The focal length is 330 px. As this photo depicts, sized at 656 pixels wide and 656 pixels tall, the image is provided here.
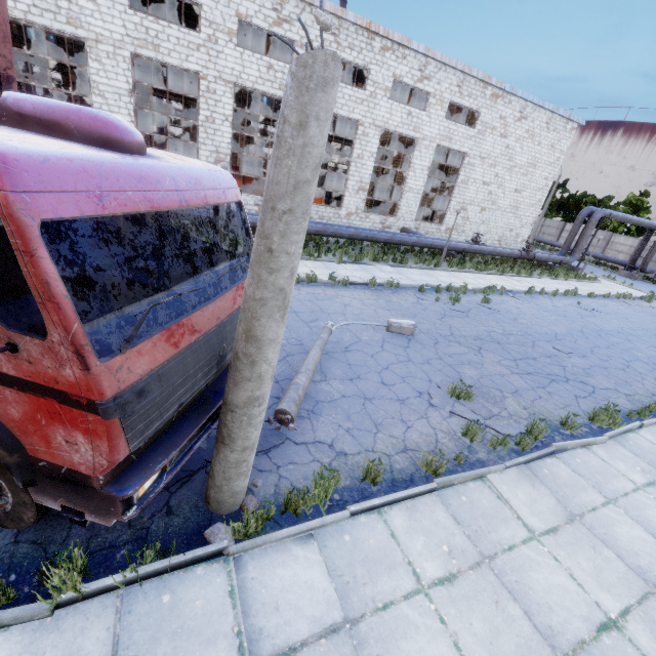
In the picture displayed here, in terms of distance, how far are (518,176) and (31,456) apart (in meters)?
32.6

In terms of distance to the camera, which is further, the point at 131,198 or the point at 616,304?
the point at 616,304

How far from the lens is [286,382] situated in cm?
663

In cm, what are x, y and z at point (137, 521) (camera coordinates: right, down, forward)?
(-218, 221, 376)

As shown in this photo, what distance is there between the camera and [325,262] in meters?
15.7

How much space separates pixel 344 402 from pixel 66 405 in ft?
15.6

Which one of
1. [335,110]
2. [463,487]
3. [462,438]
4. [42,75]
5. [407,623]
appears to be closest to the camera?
[407,623]

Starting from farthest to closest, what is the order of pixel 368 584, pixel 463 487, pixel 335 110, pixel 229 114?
pixel 335 110, pixel 229 114, pixel 463 487, pixel 368 584

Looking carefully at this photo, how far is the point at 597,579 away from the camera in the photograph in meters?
4.18

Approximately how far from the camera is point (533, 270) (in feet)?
80.4

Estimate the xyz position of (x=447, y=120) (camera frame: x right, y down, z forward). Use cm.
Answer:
(798, -1386, 2191)

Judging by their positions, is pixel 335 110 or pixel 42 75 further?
pixel 42 75

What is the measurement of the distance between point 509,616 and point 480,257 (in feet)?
87.0

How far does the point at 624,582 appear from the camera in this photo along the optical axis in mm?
4215

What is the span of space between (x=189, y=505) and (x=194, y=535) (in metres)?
0.39

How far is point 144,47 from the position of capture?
14703mm

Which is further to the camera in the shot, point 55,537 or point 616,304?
point 616,304

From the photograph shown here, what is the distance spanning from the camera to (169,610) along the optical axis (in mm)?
3105

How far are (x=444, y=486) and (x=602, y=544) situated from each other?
224cm

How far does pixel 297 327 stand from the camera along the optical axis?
8.96 meters

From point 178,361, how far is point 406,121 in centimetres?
2332

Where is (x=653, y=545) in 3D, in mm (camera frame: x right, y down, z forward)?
(4767, 3191, 4805)

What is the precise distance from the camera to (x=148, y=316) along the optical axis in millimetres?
2682
